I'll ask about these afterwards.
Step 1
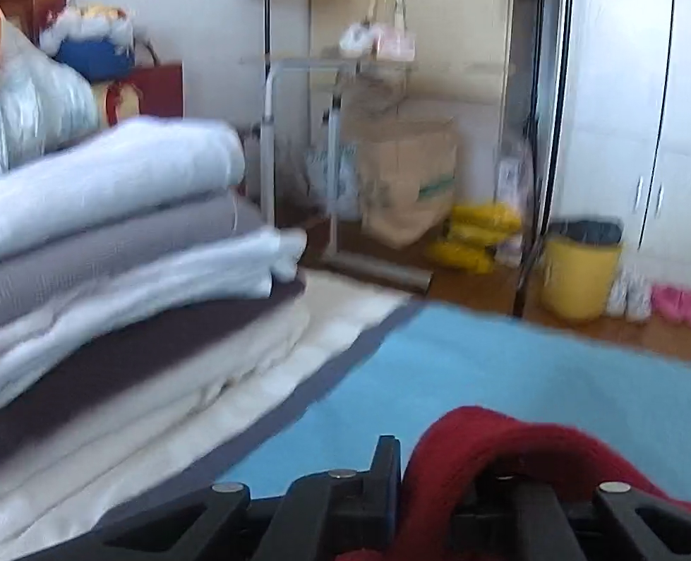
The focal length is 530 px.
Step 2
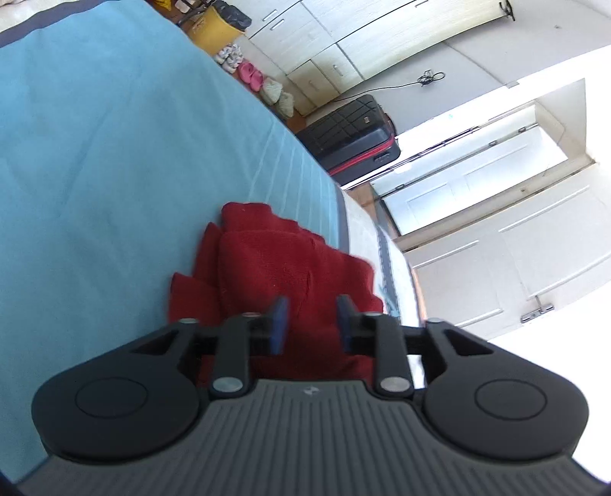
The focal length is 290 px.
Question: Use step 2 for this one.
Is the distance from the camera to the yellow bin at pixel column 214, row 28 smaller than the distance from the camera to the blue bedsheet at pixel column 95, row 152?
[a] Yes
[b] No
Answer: [b]

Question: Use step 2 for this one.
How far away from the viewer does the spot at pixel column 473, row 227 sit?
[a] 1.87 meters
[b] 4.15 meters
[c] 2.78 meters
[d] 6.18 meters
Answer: [a]

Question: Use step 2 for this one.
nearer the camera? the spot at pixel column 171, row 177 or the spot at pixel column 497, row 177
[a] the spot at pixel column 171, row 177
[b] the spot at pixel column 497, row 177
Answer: [a]

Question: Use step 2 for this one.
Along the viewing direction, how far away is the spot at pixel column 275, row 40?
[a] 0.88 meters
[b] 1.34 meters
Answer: [b]

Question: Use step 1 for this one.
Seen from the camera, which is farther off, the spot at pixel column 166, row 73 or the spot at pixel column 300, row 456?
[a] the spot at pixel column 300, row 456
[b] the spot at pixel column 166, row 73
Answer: [b]

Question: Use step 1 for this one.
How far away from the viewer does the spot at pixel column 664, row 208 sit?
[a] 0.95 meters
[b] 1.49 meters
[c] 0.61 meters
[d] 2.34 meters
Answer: [b]

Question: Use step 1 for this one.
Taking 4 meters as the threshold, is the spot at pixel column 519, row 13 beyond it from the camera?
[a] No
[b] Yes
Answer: [a]

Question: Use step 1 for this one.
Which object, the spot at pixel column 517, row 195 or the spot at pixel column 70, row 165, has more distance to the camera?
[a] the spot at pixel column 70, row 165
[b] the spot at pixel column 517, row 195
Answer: [b]

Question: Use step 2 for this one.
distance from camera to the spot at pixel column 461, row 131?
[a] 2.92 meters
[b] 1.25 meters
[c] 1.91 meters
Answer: [b]

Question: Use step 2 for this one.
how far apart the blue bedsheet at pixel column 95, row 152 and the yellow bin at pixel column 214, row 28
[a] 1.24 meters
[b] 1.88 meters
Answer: [a]

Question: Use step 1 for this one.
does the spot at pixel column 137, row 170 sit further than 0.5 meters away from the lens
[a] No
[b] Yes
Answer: [a]

